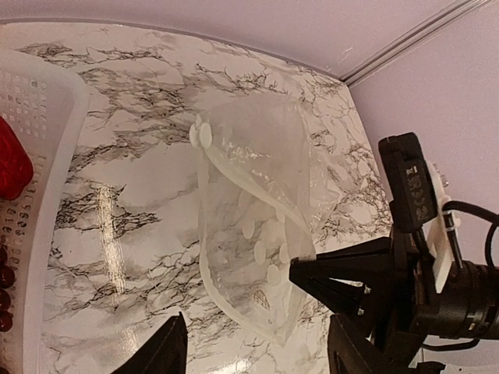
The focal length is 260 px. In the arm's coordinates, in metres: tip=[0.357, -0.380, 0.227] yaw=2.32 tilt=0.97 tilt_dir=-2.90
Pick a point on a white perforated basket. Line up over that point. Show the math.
White perforated basket: pixel (44, 97)
Where the gripper would land: (147, 300)
Gap right in the picture: about -0.142 m
Gap up in the picture: about 0.162 m
Picture right, in the arm's axes = (cos(yaw), sin(yaw)) = (cos(2.32), sin(2.32)) = (-0.681, 0.732)
Picture up, in the arm's axes = (-sin(yaw), cos(yaw)) = (-0.732, -0.681)
Move = gap right * picture right + gap up * picture up = -0.142 * (-0.681, 0.732) + 0.162 * (-0.732, -0.681) = (-0.022, -0.214) m
Target = tip + move = (0.357, -0.380) + (-0.022, -0.214) = (0.335, -0.594) m
Length of the move = sqrt((-0.022)^2 + (-0.214)^2) = 0.215 m
Lined up before moving (within 0.02 m)? 0.215 >= 0.02, so no
